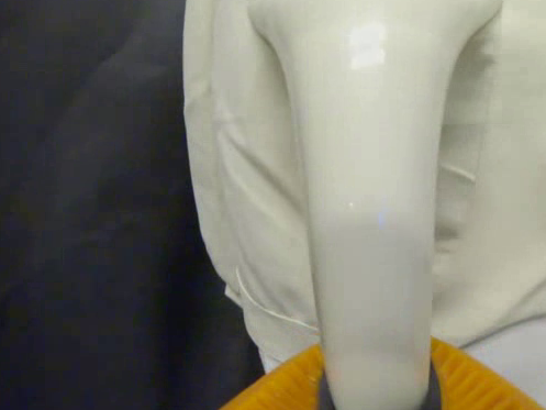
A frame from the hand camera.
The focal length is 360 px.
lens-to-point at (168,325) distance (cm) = 39.9
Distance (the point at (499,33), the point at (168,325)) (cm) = 43.7
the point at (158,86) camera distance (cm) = 32.3
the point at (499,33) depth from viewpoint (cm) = 11.0
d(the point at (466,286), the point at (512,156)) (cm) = 8.5
